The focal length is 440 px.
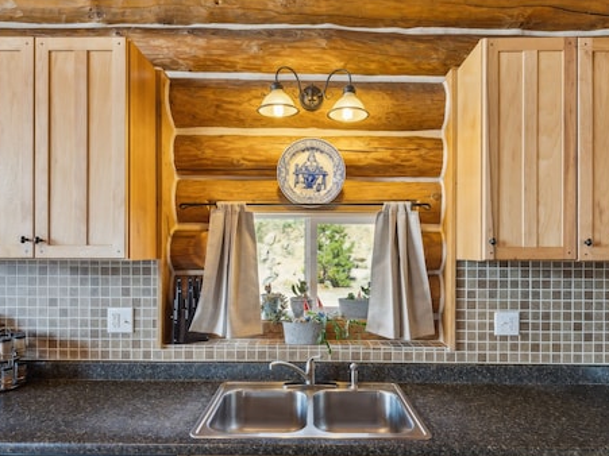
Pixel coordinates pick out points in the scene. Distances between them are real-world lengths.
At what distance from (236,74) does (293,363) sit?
1386mm

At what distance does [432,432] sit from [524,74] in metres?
1.36

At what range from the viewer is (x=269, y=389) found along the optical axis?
75.7 inches

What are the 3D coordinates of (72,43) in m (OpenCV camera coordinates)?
(-0.91, -0.72, 1.75)

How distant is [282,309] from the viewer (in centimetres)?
212

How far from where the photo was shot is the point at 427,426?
59.3 inches

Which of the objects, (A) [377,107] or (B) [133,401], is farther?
(A) [377,107]

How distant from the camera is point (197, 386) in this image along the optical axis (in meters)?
1.92

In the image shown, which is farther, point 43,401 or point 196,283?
point 196,283

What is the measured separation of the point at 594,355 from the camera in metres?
2.00

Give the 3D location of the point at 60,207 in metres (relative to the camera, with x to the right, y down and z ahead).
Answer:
(-0.95, -0.08, 1.73)

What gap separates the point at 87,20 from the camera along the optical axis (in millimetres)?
2094

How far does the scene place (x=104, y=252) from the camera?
172 cm

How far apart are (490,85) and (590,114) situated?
395mm

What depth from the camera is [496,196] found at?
5.57ft

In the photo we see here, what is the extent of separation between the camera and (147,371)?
2.01 metres

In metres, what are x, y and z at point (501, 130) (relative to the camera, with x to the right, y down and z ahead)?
(0.76, -0.37, 1.71)

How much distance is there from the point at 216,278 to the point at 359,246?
727mm

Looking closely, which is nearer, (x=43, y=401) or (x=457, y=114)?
(x=43, y=401)

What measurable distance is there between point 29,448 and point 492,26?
2.49m

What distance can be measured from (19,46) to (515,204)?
79.4 inches
